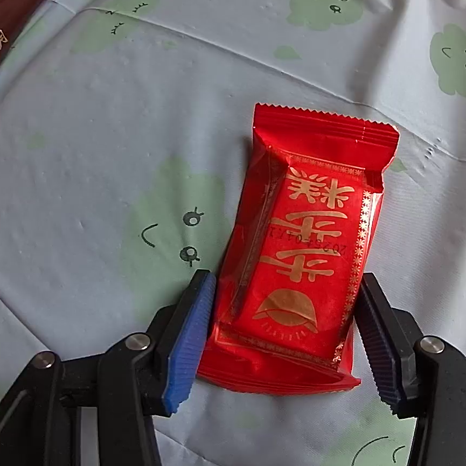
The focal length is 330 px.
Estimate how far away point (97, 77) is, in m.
0.152
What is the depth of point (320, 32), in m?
0.171
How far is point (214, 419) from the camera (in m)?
0.100
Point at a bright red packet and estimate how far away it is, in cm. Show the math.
Pixel: (311, 199)
Edge pixels: (229, 243), (363, 265)
Size in pixels = √((363 - 229)² + (265 - 243)²) = 136 px
Real size ≈ 5.0 cm
Distance from the camera = focal length × real size / size in pixels = 330 × 5.0 / 136 = 12.1 cm
